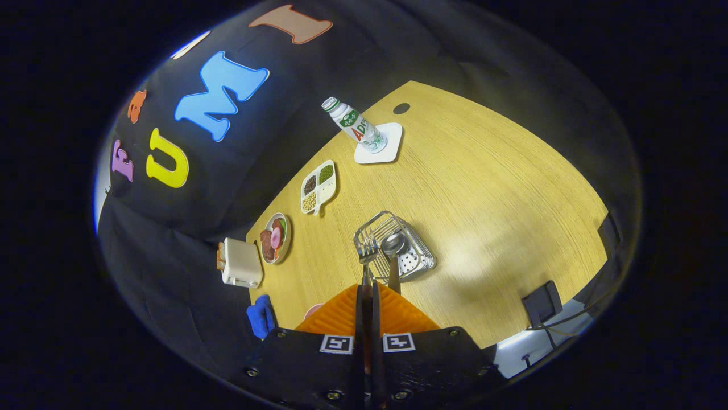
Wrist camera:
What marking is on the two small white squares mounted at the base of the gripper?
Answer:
They carry black-and-white square patterns that look like fiducial markers.
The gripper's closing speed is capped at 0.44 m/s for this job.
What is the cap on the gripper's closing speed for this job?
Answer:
0.44 m/s
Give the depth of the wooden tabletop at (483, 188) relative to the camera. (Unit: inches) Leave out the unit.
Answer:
10.5
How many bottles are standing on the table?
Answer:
One bottle
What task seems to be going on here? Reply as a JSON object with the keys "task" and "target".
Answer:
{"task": "reaching toward or handling utensils with the gripper", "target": "metal rack holding utensils"}
